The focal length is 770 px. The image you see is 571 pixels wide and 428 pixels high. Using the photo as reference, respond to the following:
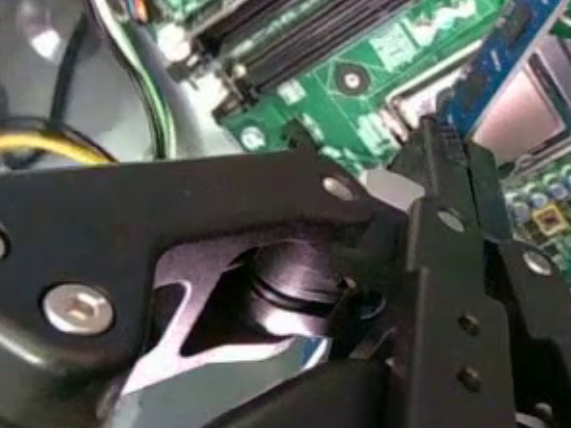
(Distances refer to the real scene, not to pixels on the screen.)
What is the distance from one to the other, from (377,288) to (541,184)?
0.584 ft

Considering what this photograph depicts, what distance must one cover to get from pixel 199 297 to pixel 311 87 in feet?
0.576

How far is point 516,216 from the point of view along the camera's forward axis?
0.271 m

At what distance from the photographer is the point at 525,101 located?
24.8cm

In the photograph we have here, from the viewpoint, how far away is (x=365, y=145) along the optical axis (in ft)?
0.903

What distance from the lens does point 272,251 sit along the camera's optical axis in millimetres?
112

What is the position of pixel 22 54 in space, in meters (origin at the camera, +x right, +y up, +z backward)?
(-0.095, 0.058, -0.293)

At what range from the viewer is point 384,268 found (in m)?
0.113

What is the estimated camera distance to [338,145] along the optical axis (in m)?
0.277

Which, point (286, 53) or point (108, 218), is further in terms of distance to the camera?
point (286, 53)

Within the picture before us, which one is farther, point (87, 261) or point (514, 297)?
point (514, 297)

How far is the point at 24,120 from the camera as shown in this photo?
0.309 m

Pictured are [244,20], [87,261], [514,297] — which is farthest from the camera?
[244,20]

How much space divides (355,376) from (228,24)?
0.620 feet

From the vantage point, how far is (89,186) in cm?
9.2

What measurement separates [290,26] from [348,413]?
0.194m

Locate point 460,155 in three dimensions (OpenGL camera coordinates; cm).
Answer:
(3.6, 1.2, -15.3)

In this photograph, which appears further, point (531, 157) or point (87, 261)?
point (531, 157)

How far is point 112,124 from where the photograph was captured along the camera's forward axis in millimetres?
302

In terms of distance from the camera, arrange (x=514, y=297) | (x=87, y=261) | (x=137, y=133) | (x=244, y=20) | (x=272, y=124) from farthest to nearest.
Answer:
(x=137, y=133) > (x=272, y=124) > (x=244, y=20) > (x=514, y=297) > (x=87, y=261)

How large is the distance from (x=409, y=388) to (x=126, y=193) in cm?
4.1

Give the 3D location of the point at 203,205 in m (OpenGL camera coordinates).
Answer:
(-0.010, 0.001, -0.098)
